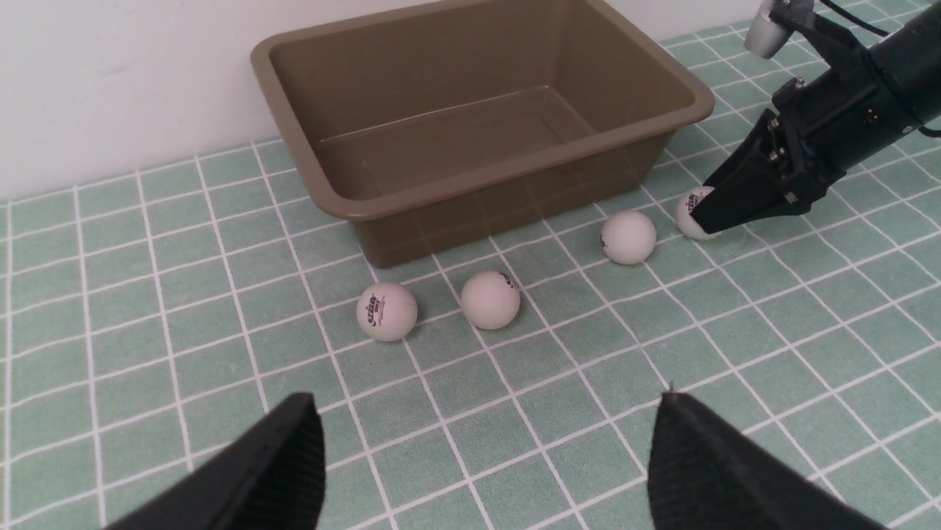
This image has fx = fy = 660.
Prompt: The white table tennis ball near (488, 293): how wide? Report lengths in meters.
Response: 0.039

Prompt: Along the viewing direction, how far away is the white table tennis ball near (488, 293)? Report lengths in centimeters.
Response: 42.9

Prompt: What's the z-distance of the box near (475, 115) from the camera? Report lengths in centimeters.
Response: 62.0

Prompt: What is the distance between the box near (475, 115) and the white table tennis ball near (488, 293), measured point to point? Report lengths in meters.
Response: 0.250

